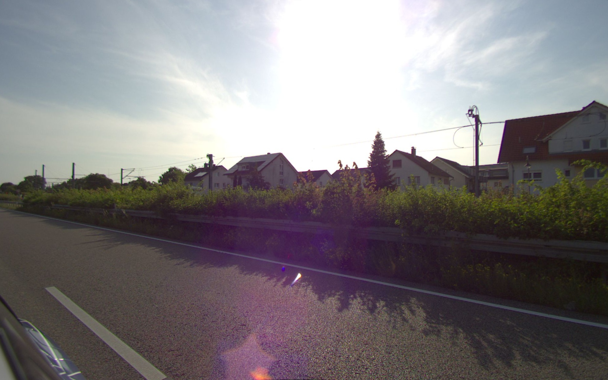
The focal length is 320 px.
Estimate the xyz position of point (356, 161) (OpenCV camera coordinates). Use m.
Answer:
(1.53, -0.73, 8.49)

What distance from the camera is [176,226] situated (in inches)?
465

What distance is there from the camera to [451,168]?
64.8 metres

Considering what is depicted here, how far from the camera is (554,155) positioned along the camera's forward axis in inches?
1245

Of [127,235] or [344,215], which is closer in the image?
[344,215]

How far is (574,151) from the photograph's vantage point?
30.9 meters

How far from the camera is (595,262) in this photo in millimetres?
4362

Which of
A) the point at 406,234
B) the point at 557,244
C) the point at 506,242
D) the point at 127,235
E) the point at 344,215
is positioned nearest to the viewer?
the point at 557,244

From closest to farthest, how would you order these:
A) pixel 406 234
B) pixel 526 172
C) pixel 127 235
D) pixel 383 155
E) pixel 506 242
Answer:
pixel 506 242 < pixel 406 234 < pixel 127 235 < pixel 526 172 < pixel 383 155

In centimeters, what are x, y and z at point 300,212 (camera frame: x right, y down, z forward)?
(5, 58, 799)

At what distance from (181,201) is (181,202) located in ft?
2.00

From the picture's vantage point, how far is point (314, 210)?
7.74m

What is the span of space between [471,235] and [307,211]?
3857mm

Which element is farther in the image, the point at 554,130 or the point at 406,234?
the point at 554,130

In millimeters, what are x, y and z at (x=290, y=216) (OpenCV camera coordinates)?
(-225, 669, 7830)

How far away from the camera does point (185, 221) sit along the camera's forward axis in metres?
11.6

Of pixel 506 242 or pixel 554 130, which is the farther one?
pixel 554 130

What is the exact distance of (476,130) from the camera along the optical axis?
20.5 meters

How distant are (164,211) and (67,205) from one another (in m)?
15.6

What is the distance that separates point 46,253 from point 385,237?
8543mm

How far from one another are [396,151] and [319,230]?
47537 mm

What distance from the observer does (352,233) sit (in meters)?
6.78

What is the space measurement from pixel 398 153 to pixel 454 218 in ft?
157
